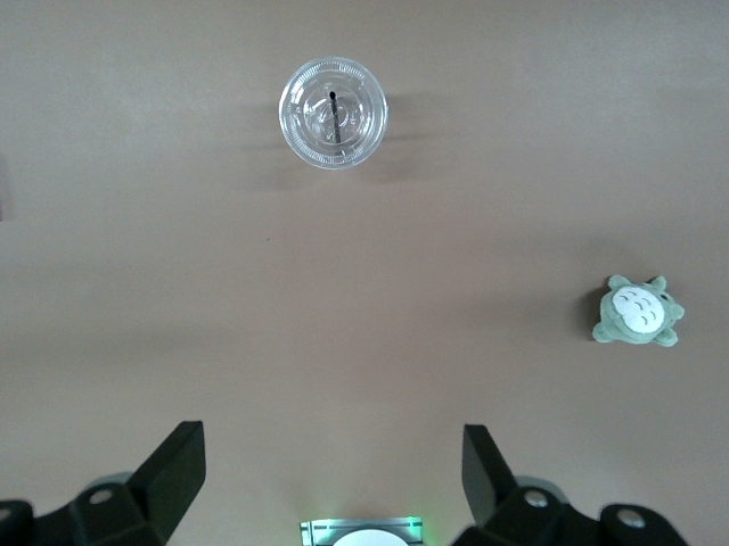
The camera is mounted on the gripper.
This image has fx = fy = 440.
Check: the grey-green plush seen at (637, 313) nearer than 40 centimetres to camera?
nope
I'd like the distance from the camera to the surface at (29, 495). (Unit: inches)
27.0
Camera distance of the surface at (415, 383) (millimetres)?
632
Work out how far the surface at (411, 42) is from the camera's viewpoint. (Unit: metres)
0.515
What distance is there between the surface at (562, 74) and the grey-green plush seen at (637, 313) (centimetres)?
30.4
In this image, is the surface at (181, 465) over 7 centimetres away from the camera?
yep
